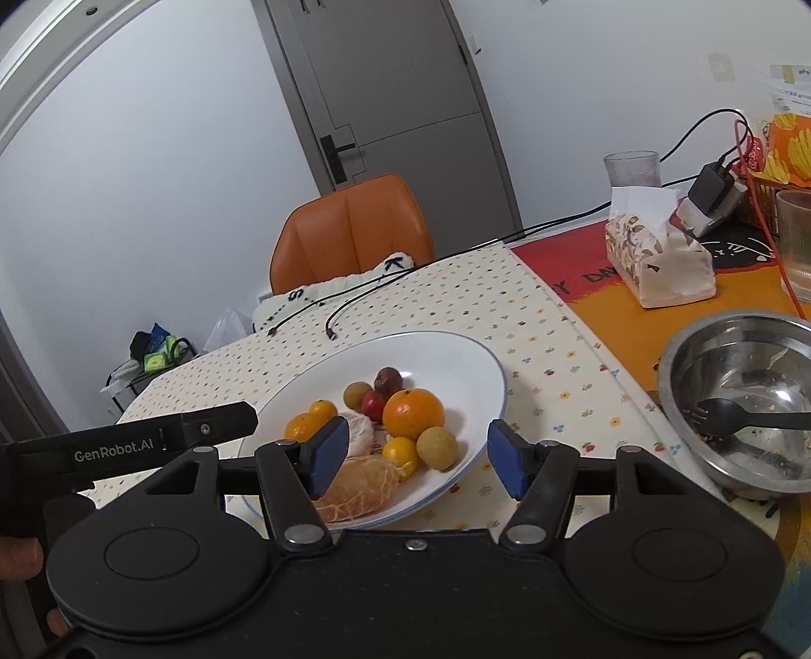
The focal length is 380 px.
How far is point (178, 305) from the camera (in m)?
1.75
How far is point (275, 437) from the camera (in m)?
0.29
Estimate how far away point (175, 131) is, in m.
1.38
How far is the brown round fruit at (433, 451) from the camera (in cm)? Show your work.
True size ≈ 2.5 cm
Endpoints: (421, 460), (455, 437)
Size in the image = √((455 - 421)² + (460 - 437)²) = 41 px
Distance = focal length · true size / size in the image = 380 · 2.5 / 41 = 23.2 cm
